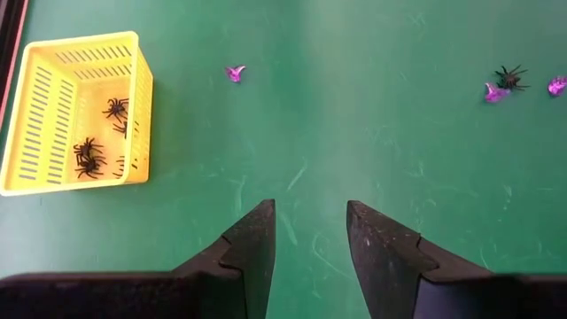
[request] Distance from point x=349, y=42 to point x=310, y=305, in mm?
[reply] 277 mm
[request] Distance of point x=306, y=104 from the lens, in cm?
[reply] 30.7 cm
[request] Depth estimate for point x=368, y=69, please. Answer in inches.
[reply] 12.3 in
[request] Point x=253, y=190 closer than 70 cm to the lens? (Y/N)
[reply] Y
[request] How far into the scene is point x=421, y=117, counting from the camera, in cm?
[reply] 29.5 cm
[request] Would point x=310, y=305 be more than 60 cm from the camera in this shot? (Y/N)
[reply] N
